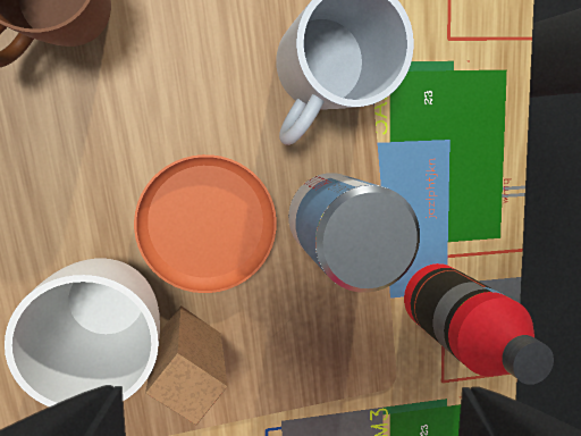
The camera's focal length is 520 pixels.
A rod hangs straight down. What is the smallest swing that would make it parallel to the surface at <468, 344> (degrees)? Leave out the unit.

32

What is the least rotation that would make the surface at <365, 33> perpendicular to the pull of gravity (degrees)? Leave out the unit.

89

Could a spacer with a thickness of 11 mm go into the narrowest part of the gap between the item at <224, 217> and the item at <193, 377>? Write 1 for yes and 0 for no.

1

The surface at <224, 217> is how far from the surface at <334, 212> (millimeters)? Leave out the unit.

126

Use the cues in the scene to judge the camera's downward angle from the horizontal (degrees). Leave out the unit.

76

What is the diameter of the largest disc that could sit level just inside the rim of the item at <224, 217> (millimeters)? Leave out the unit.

110

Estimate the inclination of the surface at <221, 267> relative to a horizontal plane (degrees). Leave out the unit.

0

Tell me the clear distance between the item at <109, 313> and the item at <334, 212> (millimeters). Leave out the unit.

116

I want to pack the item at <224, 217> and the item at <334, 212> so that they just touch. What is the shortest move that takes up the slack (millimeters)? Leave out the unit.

12

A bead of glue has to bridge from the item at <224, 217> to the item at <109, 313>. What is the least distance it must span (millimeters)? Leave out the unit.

8

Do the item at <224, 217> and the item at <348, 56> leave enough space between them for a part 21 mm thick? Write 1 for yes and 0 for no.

1

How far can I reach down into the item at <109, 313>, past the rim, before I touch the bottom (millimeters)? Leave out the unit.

92

